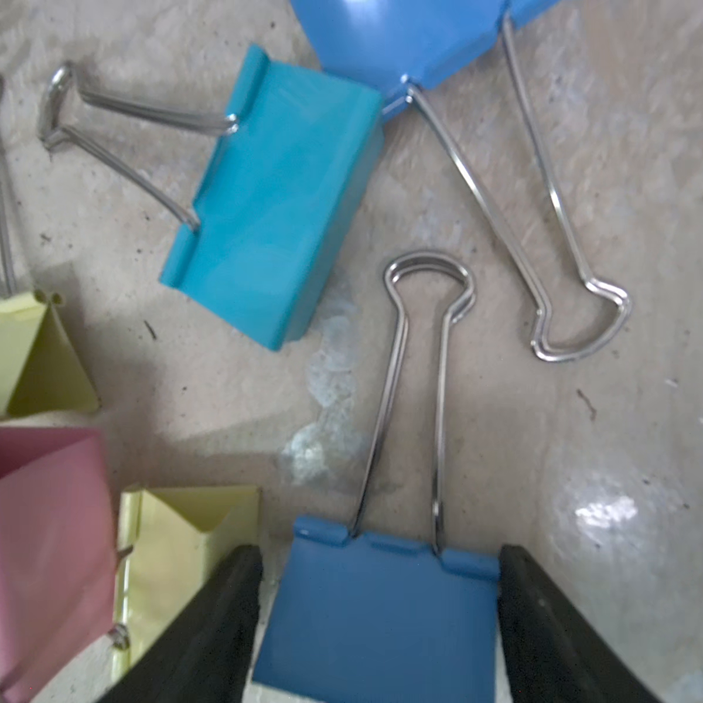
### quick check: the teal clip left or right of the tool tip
left

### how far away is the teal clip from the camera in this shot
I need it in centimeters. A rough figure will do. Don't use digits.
eight centimetres

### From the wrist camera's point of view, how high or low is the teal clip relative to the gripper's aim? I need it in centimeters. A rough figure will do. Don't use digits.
eight centimetres up

